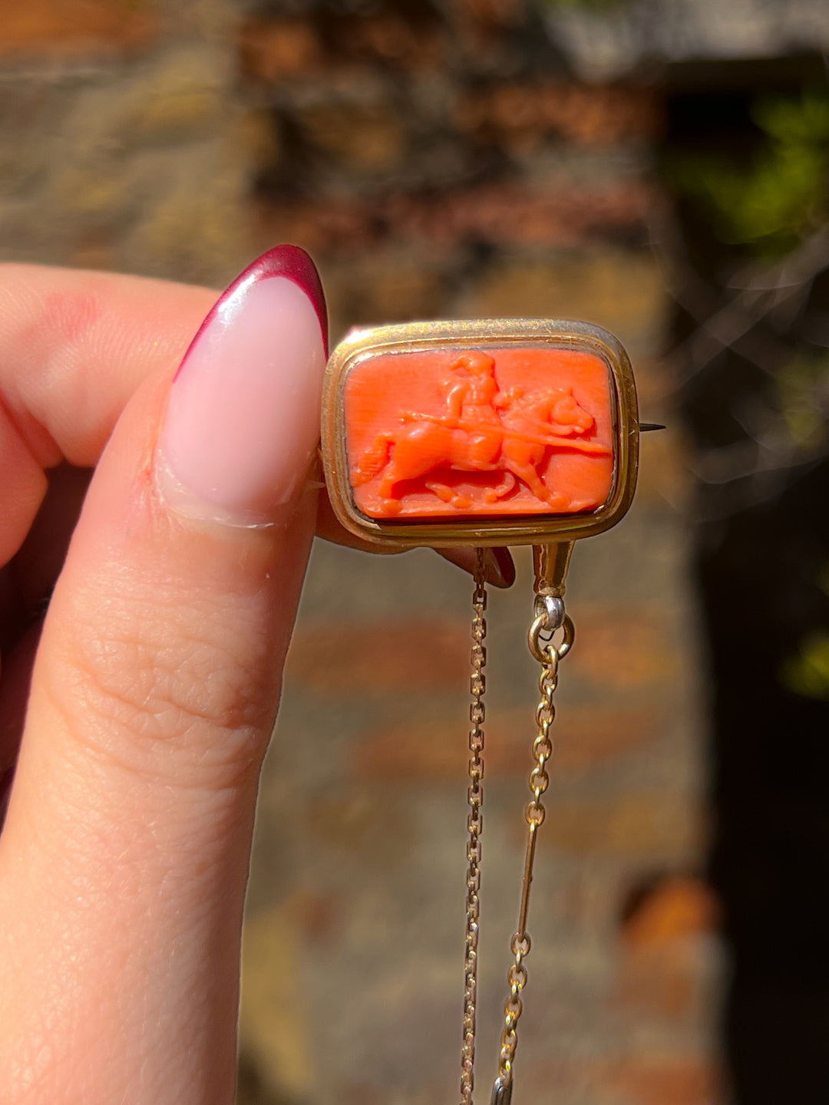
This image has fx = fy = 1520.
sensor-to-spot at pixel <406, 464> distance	0.11 m
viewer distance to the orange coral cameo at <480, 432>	0.11 m
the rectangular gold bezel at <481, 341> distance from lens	0.11 m
